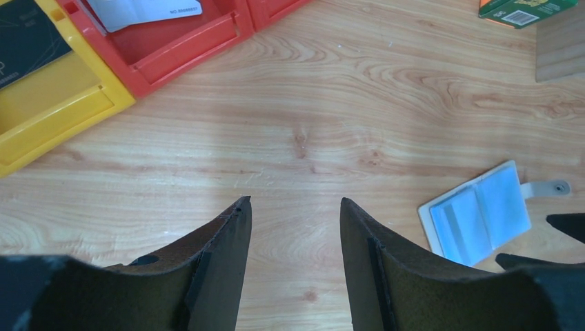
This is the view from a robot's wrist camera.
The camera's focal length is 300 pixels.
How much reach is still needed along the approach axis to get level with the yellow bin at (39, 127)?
8.3 centimeters
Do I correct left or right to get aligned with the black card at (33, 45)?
Left
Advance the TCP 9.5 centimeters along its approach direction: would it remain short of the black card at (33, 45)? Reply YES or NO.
YES
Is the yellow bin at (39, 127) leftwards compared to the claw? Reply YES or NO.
YES
